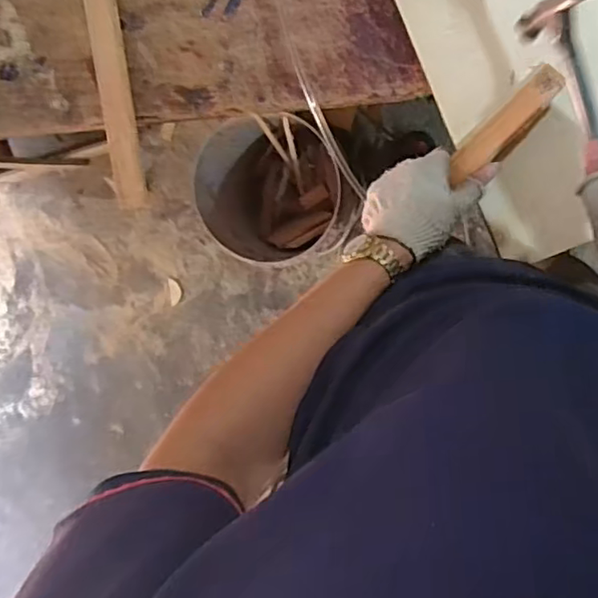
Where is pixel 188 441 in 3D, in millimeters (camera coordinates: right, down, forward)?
(-66, 94, 432)

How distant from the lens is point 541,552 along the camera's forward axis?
0.727 feet

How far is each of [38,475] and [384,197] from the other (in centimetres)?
149.6

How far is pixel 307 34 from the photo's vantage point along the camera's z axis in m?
0.606

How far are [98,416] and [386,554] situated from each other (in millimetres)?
1486

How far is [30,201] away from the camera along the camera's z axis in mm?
1522

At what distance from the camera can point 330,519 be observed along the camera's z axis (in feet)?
0.829

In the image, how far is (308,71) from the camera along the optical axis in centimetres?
61.2

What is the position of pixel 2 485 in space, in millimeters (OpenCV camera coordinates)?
(-728, 472, 1789)

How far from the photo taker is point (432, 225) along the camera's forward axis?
537 mm

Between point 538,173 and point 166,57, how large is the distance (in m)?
0.412

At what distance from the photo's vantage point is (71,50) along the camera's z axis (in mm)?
676

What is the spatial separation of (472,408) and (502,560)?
0.097 meters

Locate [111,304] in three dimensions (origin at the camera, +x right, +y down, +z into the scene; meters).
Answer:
(-0.417, 0.002, 1.554)

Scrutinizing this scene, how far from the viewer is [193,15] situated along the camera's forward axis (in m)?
0.637

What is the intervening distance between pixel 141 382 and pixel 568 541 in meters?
1.447

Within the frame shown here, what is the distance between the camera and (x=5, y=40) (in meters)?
0.692

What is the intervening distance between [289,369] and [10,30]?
501 mm
